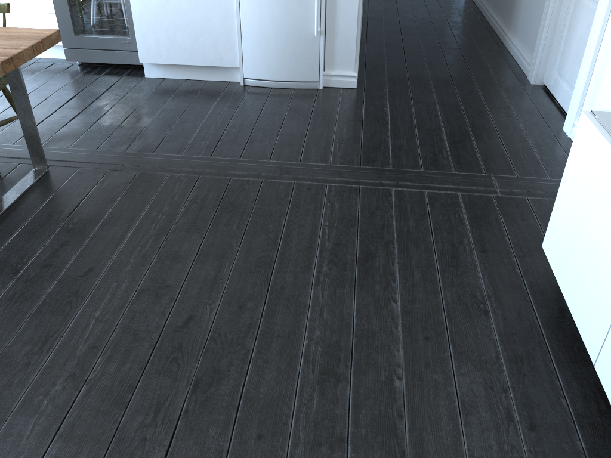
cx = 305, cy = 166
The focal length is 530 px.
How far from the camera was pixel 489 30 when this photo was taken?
537cm

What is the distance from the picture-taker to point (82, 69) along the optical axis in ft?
14.1

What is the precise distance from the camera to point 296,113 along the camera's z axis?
3579mm

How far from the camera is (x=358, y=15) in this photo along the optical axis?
3.90 metres

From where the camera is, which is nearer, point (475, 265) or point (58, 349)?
point (58, 349)

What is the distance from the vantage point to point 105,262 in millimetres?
2247

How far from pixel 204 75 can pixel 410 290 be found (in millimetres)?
2612

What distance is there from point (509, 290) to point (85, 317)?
5.44ft

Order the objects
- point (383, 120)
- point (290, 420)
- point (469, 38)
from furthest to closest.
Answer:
point (469, 38)
point (383, 120)
point (290, 420)

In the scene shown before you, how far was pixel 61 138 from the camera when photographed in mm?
3242

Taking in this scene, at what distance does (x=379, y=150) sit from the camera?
3.13 meters

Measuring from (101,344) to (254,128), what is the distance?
5.88ft

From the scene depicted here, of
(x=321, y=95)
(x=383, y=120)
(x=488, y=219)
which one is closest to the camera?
(x=488, y=219)

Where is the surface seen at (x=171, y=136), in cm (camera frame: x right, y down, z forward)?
(-83, -19, 327)

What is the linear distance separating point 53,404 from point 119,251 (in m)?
0.75

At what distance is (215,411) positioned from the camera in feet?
5.38

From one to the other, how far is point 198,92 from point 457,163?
6.43 ft

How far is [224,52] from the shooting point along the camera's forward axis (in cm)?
391

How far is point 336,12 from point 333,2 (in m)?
0.07

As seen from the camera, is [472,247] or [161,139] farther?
[161,139]

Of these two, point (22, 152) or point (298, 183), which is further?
point (22, 152)

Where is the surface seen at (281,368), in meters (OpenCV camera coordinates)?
(-0.08, 0.69, 1.78)

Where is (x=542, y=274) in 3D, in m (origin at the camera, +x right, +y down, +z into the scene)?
(0.99, 0.45, 2.20)
